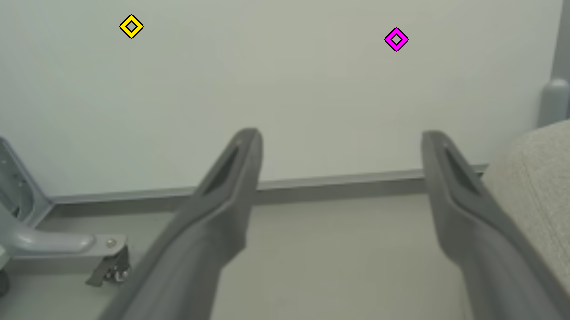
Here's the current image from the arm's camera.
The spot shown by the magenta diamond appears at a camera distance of 558 mm.
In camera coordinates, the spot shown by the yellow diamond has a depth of 603 mm.
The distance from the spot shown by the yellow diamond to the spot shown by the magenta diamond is 395 mm.
